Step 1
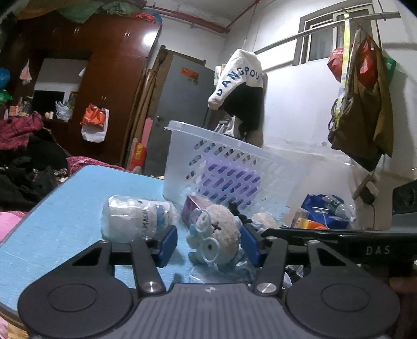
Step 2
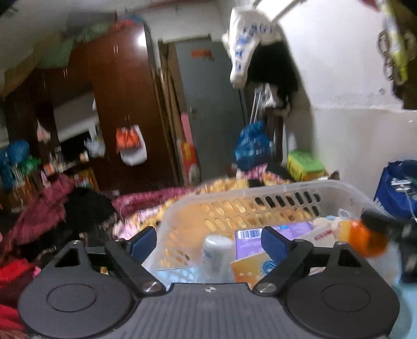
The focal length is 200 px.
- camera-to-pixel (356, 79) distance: 59 cm
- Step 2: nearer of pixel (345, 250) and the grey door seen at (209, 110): pixel (345, 250)
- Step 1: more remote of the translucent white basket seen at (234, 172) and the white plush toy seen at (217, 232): the translucent white basket
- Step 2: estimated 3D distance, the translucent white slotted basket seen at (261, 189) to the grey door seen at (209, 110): 240 cm
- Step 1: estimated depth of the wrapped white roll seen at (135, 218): 16 cm
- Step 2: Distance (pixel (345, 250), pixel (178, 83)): 269 cm
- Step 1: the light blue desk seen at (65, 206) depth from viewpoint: 19 cm
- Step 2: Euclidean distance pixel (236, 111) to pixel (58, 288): 272 cm
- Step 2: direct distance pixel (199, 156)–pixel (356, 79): 220 cm
